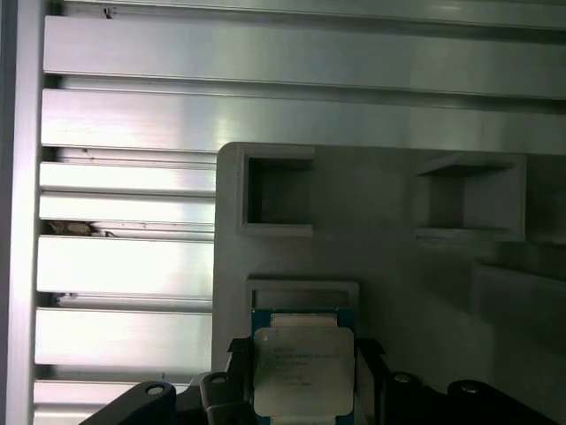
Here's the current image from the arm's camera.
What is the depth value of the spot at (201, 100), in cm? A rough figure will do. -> 19 cm, roughly.
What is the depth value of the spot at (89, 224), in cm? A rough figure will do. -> 19 cm, roughly.
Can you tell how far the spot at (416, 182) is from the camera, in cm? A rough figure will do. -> It's 19 cm away.
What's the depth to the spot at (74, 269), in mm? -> I'd estimate 190 mm.
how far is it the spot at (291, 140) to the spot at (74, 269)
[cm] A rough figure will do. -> Approximately 14 cm.
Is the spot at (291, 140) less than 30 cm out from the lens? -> yes
